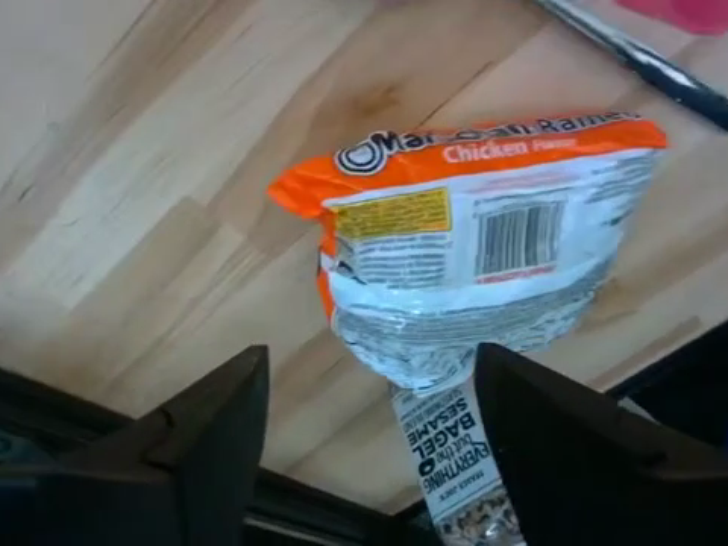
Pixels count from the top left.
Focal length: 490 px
Question: Which way does the thin pen seen at (645, 62) slide in the picture if it's pulled away from the sesame bagel packet seen at (448, 461), left or right?
Answer: right

Question: Sweeping your eyes across this photo in one direction, from which side, right or left, should you start so that the sesame bagel packet seen at (448, 461) is seen before the thin pen seen at (645, 62)?
Answer: left

